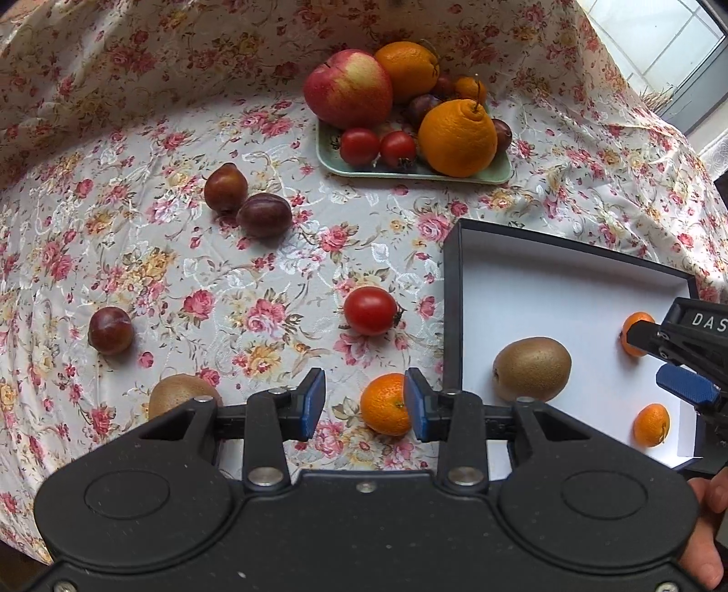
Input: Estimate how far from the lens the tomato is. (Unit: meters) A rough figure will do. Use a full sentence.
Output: Looking through the camera, the tomato is about 0.22 metres away.
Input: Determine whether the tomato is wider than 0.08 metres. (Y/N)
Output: N
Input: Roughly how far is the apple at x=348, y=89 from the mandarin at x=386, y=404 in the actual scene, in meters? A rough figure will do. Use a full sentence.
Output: From the apple to the mandarin it is 0.23 metres.
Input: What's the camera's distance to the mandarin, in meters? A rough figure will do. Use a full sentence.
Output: The distance between the camera and the mandarin comes out to 0.20 metres.
